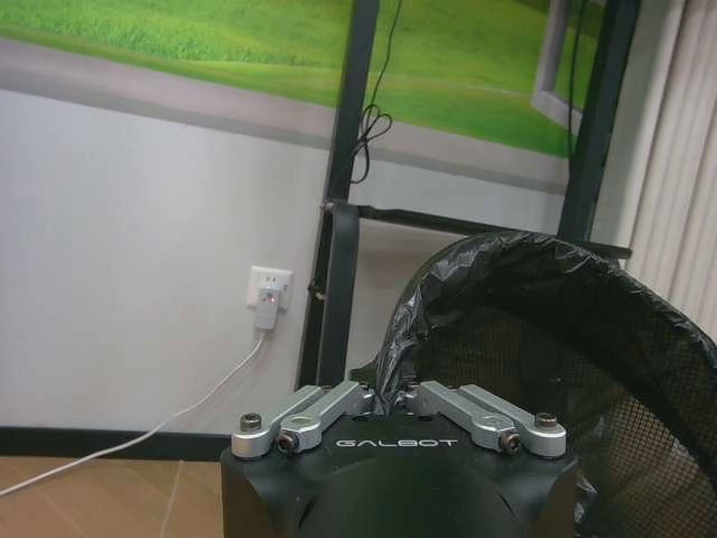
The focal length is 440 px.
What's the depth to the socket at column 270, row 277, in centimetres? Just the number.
91.6

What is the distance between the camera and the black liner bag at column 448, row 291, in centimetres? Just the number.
24.5

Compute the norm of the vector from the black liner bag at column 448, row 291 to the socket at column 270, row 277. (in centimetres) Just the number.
71.1

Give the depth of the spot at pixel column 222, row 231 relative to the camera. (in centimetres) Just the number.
88.9

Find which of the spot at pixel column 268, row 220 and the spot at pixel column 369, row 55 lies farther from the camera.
spot at pixel column 268, row 220

